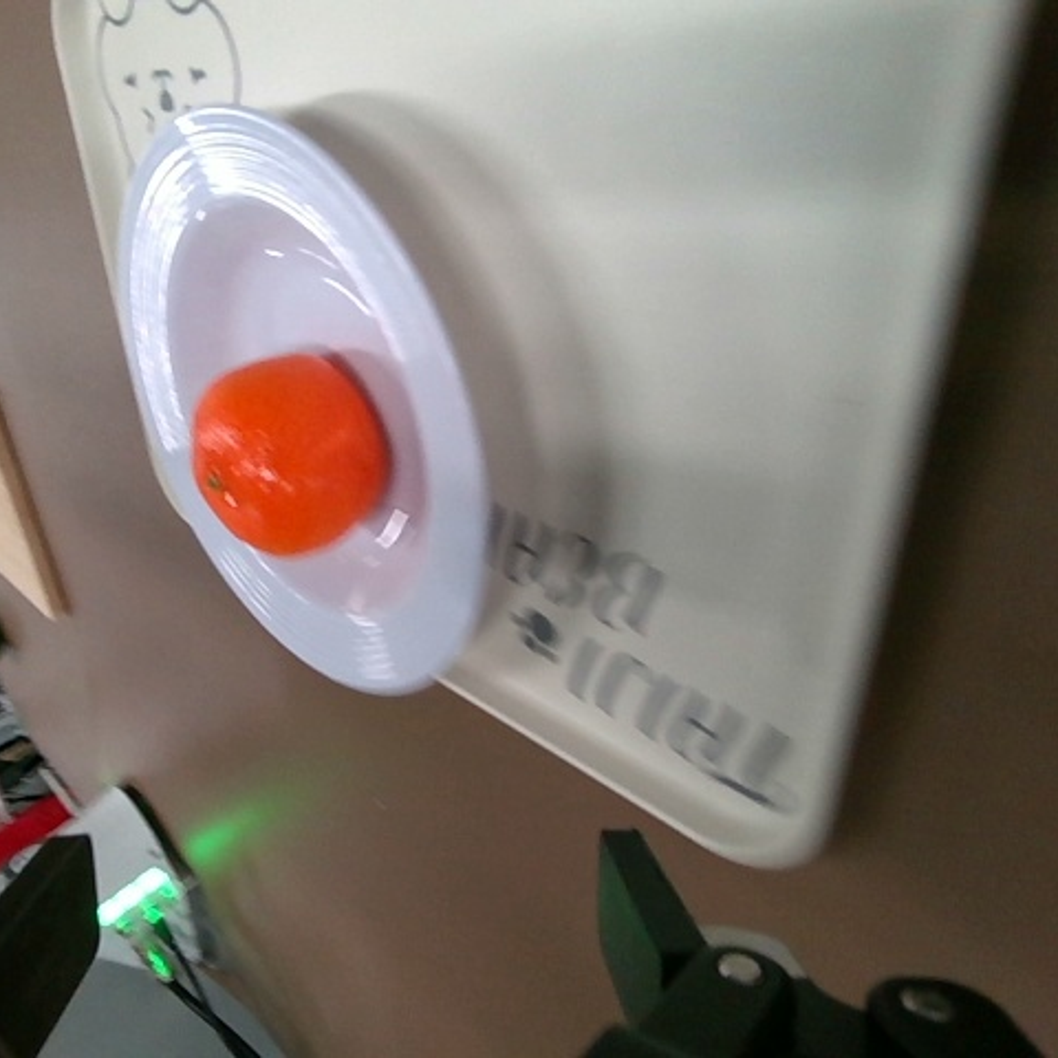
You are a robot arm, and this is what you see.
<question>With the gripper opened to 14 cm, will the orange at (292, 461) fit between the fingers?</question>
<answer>yes</answer>
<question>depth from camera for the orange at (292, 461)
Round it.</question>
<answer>30 cm</answer>
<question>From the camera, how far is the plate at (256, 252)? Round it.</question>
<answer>33 cm</answer>
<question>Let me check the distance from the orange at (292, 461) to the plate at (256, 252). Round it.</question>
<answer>9 cm</answer>
